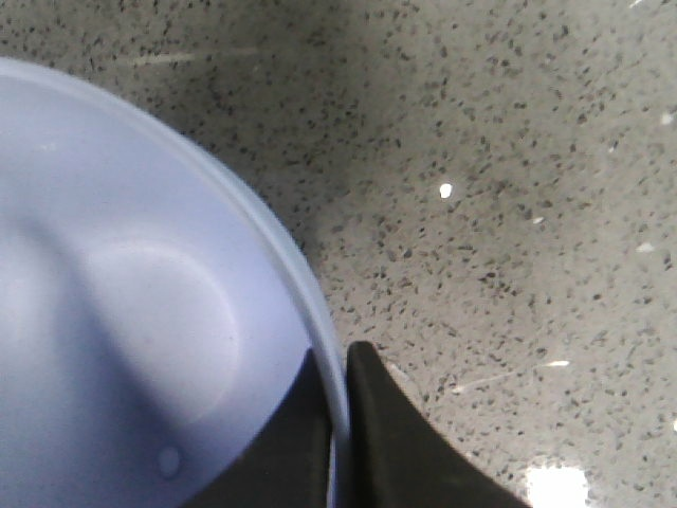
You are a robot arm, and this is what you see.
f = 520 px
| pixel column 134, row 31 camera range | 19.3 centimetres |
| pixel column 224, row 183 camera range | 12.2 centimetres |
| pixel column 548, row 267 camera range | 17.1 centimetres |
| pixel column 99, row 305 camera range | 14.5 centimetres |
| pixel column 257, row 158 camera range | 18.6 centimetres |
